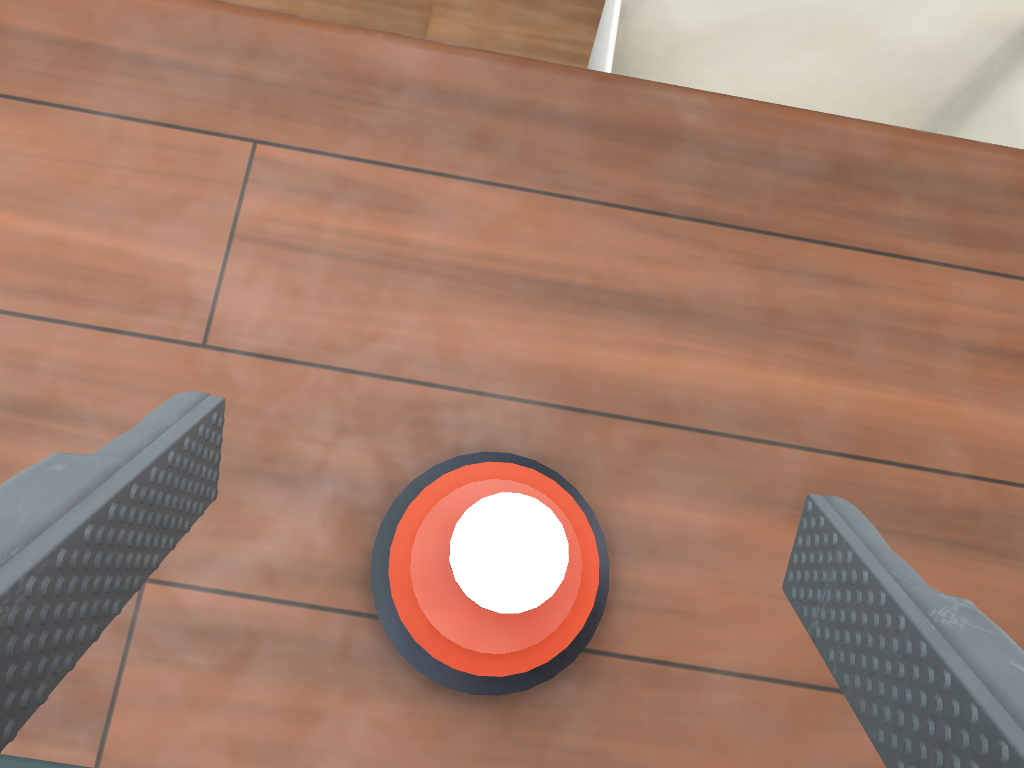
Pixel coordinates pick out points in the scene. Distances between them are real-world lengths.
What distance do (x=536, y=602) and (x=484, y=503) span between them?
0.133ft

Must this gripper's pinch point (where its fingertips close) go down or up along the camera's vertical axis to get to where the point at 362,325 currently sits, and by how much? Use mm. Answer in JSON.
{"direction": "up", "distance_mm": 56}

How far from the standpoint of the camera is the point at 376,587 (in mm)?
441

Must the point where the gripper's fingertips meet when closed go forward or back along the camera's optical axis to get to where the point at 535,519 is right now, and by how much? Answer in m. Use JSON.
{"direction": "forward", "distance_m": 0.137}

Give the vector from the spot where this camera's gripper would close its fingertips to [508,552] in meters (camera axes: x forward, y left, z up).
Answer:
(0.133, 0.001, -0.037)

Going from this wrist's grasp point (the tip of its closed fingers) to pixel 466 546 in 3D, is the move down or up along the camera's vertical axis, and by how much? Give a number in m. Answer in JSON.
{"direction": "down", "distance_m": 0.035}

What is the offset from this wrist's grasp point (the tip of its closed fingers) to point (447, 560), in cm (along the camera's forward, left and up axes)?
(20.1, 2.8, -5.3)

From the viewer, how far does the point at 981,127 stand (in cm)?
129.4

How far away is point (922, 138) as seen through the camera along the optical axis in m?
0.548

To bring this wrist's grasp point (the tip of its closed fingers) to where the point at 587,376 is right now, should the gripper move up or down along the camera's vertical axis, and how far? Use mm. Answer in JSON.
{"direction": "up", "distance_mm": 29}

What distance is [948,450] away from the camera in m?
0.499

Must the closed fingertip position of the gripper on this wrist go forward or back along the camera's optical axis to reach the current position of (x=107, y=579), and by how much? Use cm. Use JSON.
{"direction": "back", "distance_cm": 5.9}

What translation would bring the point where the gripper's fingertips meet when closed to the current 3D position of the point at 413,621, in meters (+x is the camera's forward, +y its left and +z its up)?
(0.202, 0.043, -0.080)

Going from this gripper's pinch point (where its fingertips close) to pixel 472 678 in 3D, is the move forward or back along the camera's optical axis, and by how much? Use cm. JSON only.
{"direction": "forward", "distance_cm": 22.5}

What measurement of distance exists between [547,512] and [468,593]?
1.63 inches

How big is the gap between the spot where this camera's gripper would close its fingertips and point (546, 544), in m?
0.140

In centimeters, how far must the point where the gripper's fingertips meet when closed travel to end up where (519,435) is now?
27.5

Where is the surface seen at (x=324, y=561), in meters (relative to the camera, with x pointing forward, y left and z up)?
(0.458, 0.093, -0.088)

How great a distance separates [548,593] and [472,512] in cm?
4.0

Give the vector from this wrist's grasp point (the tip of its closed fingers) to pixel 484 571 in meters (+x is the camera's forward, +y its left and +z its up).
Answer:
(0.131, 0.010, -0.043)
